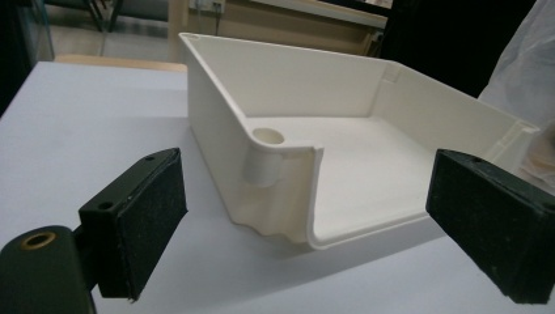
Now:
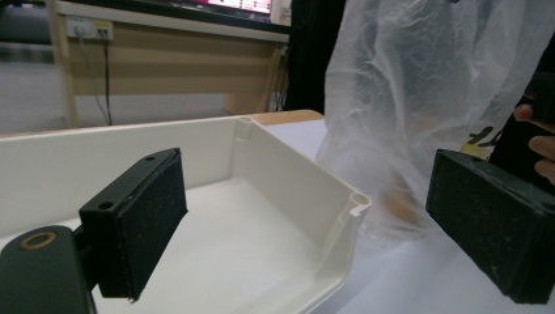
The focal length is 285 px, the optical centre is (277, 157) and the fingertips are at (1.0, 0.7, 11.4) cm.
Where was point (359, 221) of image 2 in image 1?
[532, 138]
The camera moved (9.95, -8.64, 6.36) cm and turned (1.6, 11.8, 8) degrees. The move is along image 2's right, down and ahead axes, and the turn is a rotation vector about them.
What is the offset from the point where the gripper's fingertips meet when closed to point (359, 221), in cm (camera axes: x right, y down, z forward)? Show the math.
In image 1: (532, 138)
Lens distortion: small
With the camera's turn undone = (532, 138) rotated by (-1.6, -11.8, -8) degrees = (438, 121)
Shift in y = 121 - 221 = -100 px
Pixels from centre = 121 - 157 = -36 px
Depth = (focal length * move down - pixels from centre * move ahead) / shift = (285 * (-8.64) - (-36) * 6.36) / (-100) = (-2462.4 - (-228.96)) / (-100) = -2233.44 / (-100) = 22.3 cm
Right of the camera = (x - centre x) * depth / focal length = (359 - 277) * 22.3 / 285 = 6.4 cm
Down from the camera = (y - centre y) * depth / focal length = (221 - 157) * 22.3 / 285 = 5.0 cm
From the fingertips = (right, down, depth) - fingertips = (6.4, 5.0, 22.3) - (1.0, 0.7, 11.4) = (5.4, 4.3, 10.9) cm
Would the fingertips close on that exact spot? no
